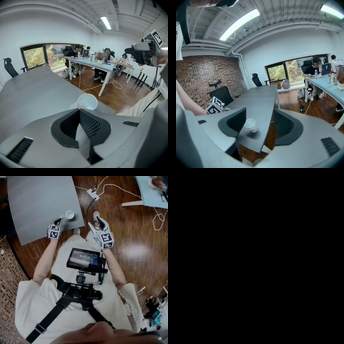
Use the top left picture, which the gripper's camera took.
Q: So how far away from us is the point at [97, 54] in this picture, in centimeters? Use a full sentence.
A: The point at [97, 54] is at a depth of 94.1cm.
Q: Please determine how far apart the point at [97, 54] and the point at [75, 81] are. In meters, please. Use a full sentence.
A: The estimated distance from the point at [75, 81] to the point at [97, 54] is 1.076m.
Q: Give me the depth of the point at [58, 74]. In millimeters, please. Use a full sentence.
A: The range from the camera to the point at [58, 74] is 1959mm.
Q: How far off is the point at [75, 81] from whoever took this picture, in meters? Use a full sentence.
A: The distance from the camera to the point at [75, 81] is 1.657m.
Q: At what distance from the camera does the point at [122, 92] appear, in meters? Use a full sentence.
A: In this image, the depth of the point at [122, 92] is roughly 1.440m.
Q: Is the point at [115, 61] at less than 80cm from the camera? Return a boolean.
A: false
